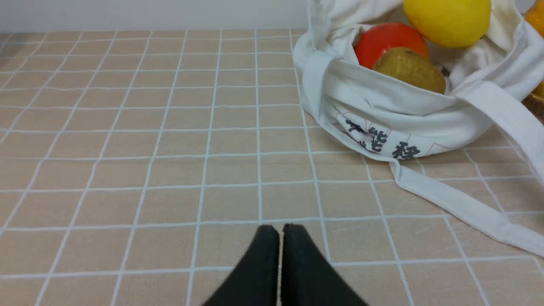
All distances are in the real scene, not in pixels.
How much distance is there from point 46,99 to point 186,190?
0.218 metres

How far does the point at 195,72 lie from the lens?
45.8 cm

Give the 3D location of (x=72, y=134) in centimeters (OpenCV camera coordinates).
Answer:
(-19.3, -2.2, 37.0)

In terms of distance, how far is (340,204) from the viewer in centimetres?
30.5

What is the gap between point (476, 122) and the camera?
312 millimetres

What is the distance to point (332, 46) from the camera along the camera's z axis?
1.245 feet

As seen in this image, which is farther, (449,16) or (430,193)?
(449,16)

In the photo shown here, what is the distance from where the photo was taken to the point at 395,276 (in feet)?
0.848

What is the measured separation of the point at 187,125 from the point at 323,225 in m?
0.176

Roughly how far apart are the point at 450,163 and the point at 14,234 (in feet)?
1.168

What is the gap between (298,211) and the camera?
30.0cm

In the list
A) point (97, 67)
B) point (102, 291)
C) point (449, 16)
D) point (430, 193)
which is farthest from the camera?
point (97, 67)

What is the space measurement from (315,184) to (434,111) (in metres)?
0.113

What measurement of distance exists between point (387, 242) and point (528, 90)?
0.185m

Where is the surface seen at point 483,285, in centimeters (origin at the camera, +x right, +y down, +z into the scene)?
(13.7, 8.4, 25.3)

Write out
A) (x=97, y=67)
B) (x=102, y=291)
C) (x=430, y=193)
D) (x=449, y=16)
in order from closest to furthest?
(x=102, y=291), (x=430, y=193), (x=449, y=16), (x=97, y=67)

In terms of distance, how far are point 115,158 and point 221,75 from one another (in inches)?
6.55

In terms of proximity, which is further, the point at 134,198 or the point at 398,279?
the point at 134,198

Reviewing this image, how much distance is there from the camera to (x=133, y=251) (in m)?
0.273

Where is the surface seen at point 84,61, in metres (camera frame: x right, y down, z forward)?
(-0.233, -0.119, 0.476)

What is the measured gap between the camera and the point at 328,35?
15.17 inches

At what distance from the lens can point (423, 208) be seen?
0.302m
